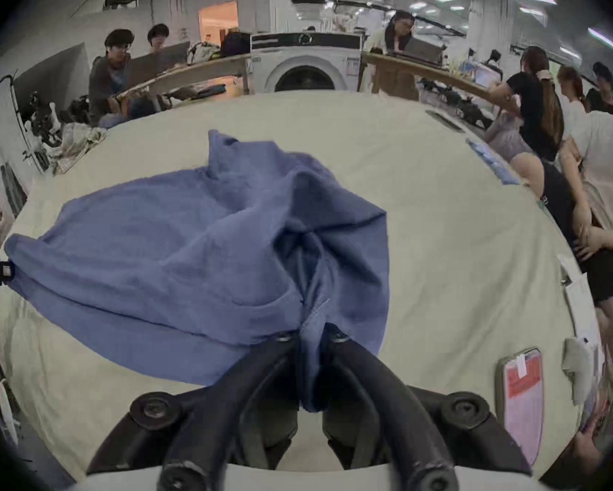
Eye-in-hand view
What's the distance between the point at x=403, y=268 and the point at x=365, y=150 in centimetres? Return JSON.
Answer: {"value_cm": 23.7}
Give me the range from the camera to the point at x=365, y=150. Measure in centimetres. Return JSON.
Answer: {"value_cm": 33.6}
Estimate the camera's range to the point at x=403, y=268. Measure in centimetres. Return JSON.
Answer: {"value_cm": 19.8}
I need to know which is nearer the camera, the point at x=462, y=212 or the point at x=405, y=354. Return JSON.
Answer: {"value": "point at x=405, y=354"}
closer one? the point at x=261, y=84 / the point at x=327, y=51
Return JSON.
Answer: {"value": "point at x=327, y=51"}
The point at x=327, y=51 is how far from the point at x=164, y=212 in centimetres? Return JSON.
Answer: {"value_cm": 111.9}
Please tell me the depth of the point at x=164, y=212 as seen from the camera. Measure in centimetres. Return JSON.
Answer: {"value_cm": 20.5}
